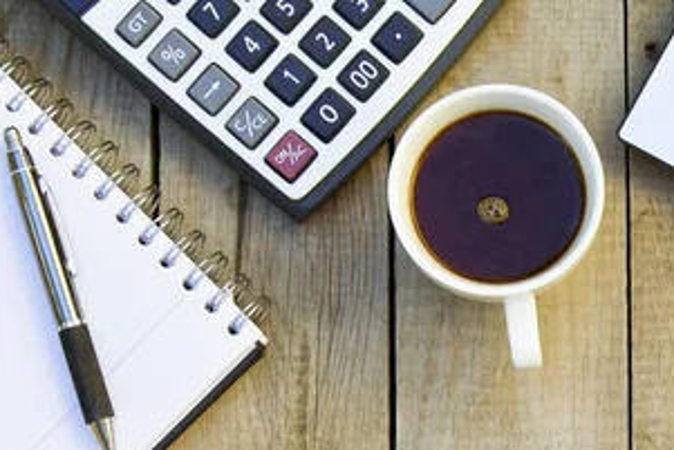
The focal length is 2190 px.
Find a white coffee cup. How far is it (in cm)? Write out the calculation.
Pixel: (473, 287)
Edges: (475, 88), (529, 366)
Size in the image = √((529 − 475)² + (366 − 88)²) = 283 px
Physical size ≈ 10.9 cm
Depth = focal length × physical size ÷ size in the image = 2190 × 10.9 ÷ 283 = 84.3 cm
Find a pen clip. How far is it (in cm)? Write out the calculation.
Pixel: (57, 227)
Edges: (39, 173), (77, 278)
Size in the image = √((77 − 39)² + (278 − 173)²) = 112 px
Physical size ≈ 4.5 cm
Depth = focal length × physical size ÷ size in the image = 2190 × 4.5 ÷ 112 = 88.0 cm
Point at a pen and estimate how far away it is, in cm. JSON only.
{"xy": [61, 285], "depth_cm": 87.2}
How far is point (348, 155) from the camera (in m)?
0.881
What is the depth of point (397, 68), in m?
0.880
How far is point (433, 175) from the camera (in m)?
0.849
